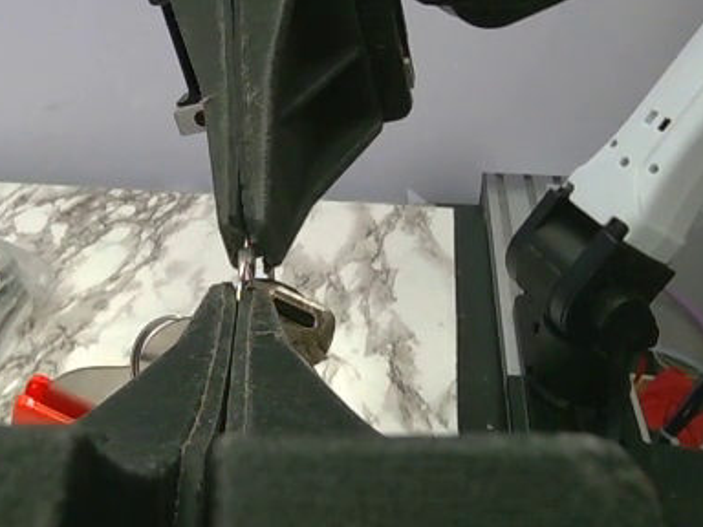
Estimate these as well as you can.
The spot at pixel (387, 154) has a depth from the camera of 78.3 cm.
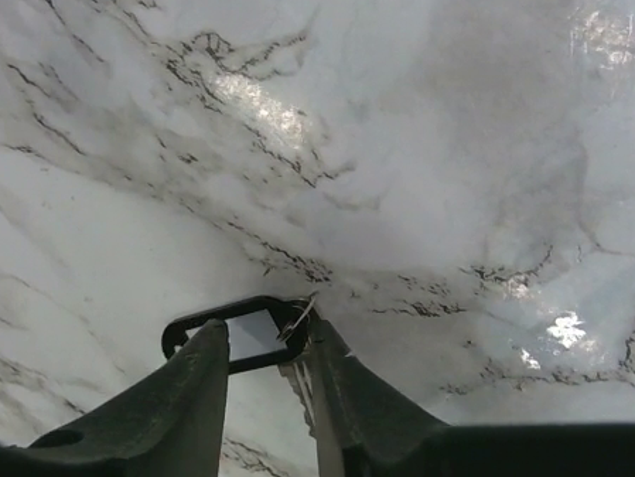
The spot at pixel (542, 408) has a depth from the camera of 15.3 cm.
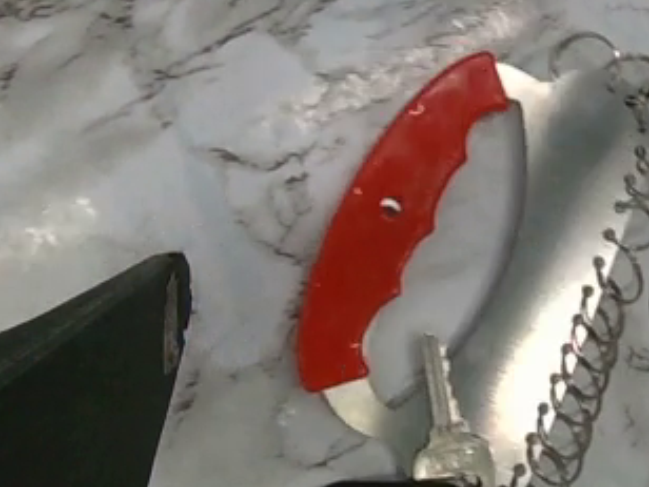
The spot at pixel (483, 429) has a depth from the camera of 26.4 cm.
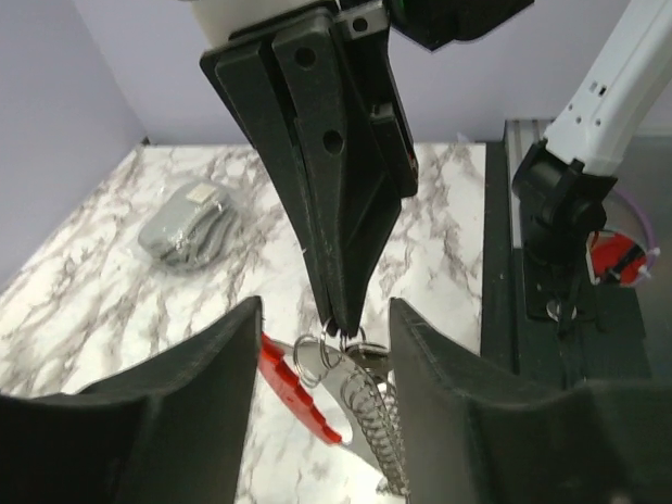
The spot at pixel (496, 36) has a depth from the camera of 62.9 cm.
